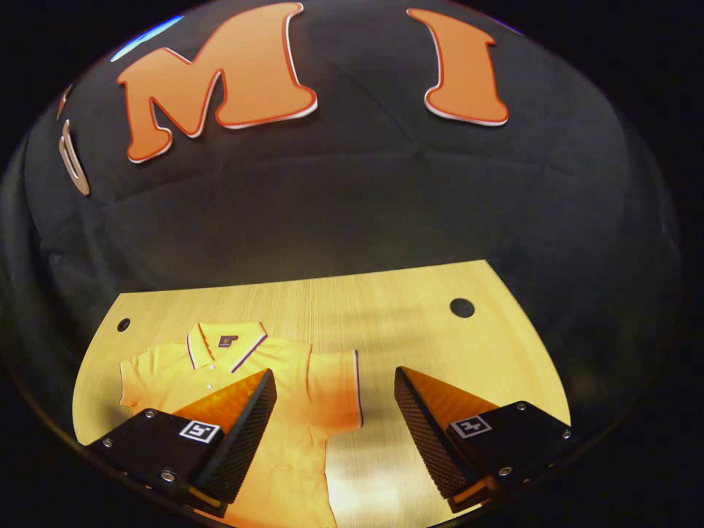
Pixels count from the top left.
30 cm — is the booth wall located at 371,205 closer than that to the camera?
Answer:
No.
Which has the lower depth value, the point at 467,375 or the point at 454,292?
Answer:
The point at 467,375.
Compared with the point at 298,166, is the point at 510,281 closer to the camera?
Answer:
No.
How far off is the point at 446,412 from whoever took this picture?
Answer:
7.9 cm.
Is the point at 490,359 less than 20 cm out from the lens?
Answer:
No.
